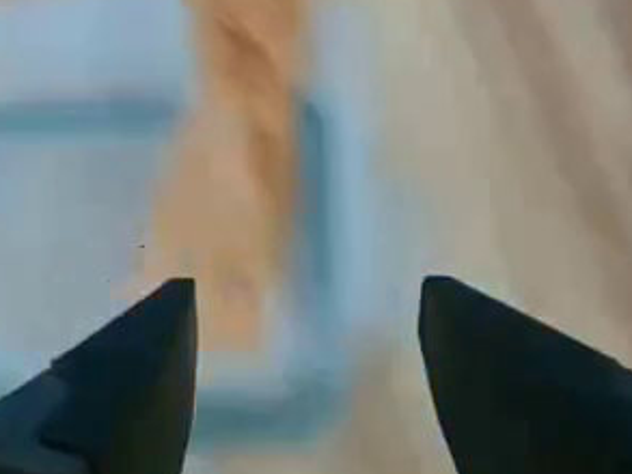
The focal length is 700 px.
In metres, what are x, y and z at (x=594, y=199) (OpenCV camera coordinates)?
(0.094, -0.013, 0.246)

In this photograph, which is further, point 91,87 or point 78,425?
point 91,87

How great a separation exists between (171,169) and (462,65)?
116 mm

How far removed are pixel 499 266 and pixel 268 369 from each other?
8.6cm

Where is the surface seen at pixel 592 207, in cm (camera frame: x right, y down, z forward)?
(9.3, -1.0, 24.6)

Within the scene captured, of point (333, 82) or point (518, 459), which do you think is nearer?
point (518, 459)

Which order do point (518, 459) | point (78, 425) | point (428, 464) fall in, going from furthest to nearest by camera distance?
point (428, 464), point (518, 459), point (78, 425)

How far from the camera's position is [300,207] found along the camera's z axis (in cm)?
25.6

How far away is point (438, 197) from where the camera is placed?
0.827ft

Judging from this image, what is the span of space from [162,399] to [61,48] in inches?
9.57

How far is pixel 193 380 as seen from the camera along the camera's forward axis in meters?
0.098

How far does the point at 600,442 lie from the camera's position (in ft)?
0.216

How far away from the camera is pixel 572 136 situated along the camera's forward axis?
25.2cm

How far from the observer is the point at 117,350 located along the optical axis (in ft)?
0.255

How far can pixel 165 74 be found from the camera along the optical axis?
0.901 ft

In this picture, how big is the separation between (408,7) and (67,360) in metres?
0.230

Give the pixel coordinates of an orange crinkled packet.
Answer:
[242, 123]

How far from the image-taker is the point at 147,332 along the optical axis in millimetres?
83
